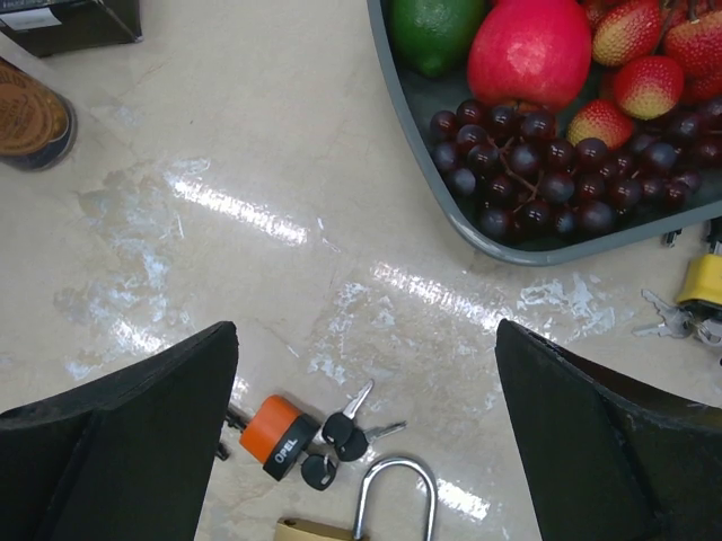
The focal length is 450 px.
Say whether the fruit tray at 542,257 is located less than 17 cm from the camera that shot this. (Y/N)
N
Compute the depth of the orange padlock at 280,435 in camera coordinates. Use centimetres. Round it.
31
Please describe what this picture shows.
A gripper with two dark fingers is positioned above a glossy, light-coloured surface on which there are locks, keys and a dark container of fruit.
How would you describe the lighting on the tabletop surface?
Bright overhead light with glare streaks
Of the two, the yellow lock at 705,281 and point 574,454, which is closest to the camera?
point 574,454
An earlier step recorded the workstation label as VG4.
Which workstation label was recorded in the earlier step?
The recorded workstation label was VG4.
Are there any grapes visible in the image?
Yes, there are dark grapes visible in the image.
